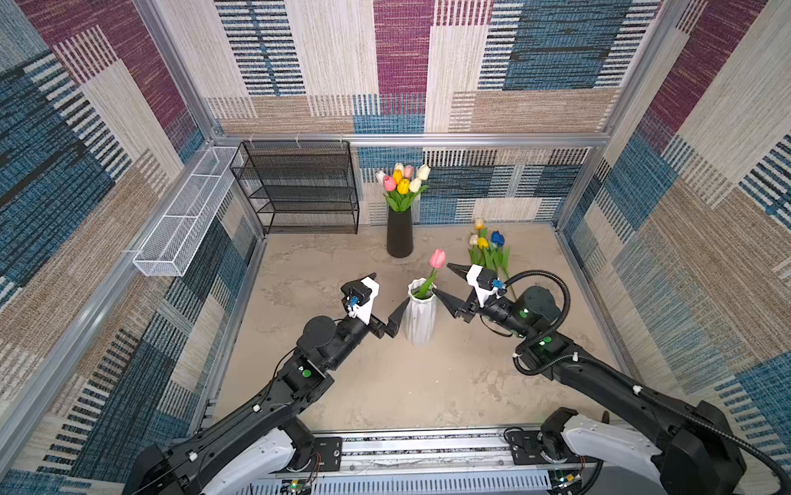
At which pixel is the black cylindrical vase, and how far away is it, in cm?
(399, 238), 112.4 cm
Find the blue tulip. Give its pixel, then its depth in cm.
(497, 238), 113.6 cm
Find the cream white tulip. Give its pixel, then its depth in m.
(424, 170), 0.931 m
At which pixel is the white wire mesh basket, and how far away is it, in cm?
(213, 177), 89.1 cm
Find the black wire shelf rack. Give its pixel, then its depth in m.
(295, 187), 1.131 m
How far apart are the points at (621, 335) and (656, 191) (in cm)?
43.0
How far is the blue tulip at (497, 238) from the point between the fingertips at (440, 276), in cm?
53.6
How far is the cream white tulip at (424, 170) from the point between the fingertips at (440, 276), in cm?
38.9
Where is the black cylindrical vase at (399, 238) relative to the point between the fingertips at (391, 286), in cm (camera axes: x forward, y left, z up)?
43.6, -1.9, 13.1
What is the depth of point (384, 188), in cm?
92.0
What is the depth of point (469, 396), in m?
0.84
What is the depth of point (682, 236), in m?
0.74
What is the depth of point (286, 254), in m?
1.16
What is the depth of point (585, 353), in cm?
55.2
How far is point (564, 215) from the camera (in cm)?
124.6
